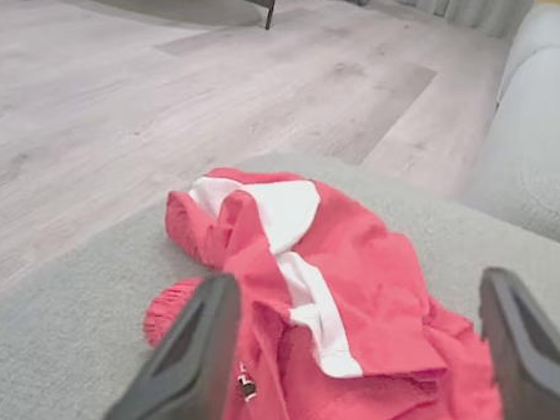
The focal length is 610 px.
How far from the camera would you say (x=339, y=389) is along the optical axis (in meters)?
0.237

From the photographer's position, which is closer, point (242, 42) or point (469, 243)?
point (469, 243)

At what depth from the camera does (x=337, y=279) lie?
28.2cm

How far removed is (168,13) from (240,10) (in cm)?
35.7

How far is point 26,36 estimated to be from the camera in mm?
1676

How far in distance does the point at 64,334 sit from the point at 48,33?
1.610m

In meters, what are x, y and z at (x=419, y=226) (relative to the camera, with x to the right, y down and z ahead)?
(0.104, 0.012, 0.446)

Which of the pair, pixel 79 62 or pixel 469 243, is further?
pixel 79 62

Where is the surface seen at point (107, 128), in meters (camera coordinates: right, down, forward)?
(-0.351, -0.167, 1.320)

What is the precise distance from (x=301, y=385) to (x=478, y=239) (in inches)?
10.12

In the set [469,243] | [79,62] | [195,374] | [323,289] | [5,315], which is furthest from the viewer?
[79,62]

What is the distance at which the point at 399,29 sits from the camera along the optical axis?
2982 millimetres

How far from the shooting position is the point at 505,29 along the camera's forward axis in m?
3.557

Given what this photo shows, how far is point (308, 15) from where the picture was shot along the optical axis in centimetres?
270.8

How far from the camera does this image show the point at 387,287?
1.010 ft

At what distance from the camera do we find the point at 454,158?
5.355 ft

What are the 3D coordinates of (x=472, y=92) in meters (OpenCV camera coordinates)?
(0.731, -0.447, 2.269)

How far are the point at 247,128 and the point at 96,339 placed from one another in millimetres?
1202

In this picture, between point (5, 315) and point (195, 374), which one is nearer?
point (195, 374)

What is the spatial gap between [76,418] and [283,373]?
0.087 m

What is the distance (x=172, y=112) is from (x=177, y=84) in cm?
19.1

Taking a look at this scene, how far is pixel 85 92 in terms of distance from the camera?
145.1cm

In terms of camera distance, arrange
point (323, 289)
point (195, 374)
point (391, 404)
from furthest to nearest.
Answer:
point (323, 289)
point (391, 404)
point (195, 374)
